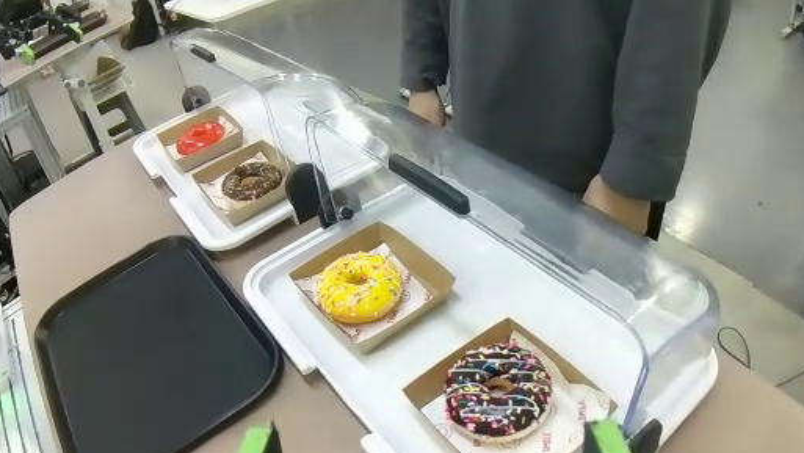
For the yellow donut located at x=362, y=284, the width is 8.8 cm.
